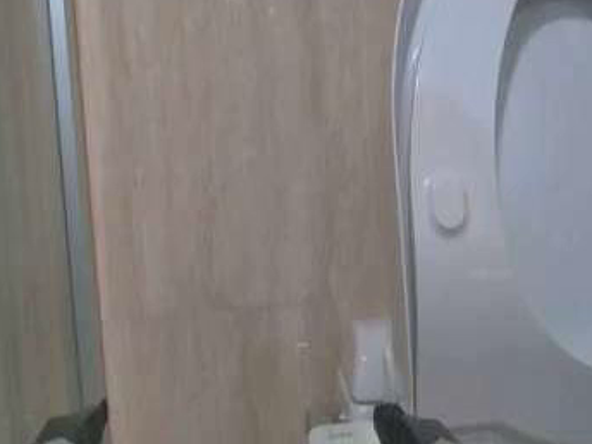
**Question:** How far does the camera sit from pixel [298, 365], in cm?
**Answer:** 83.5 cm

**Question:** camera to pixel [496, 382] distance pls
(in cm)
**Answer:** 50.1 cm

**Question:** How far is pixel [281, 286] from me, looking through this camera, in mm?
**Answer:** 838 mm

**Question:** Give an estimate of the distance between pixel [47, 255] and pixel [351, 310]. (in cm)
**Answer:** 44.6 cm

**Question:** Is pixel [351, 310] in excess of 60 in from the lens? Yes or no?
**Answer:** no

